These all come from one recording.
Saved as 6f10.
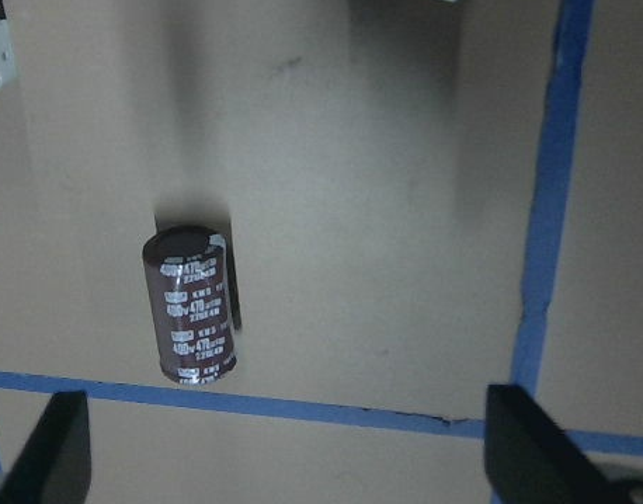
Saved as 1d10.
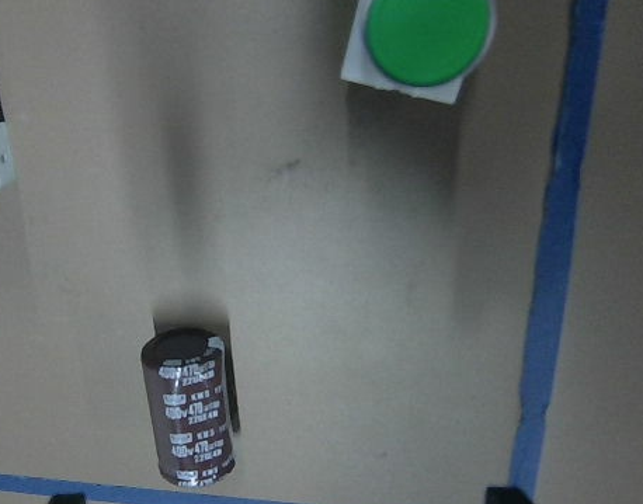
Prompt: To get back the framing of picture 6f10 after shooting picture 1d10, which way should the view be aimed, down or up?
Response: down

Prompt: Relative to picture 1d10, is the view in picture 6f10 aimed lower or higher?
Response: lower

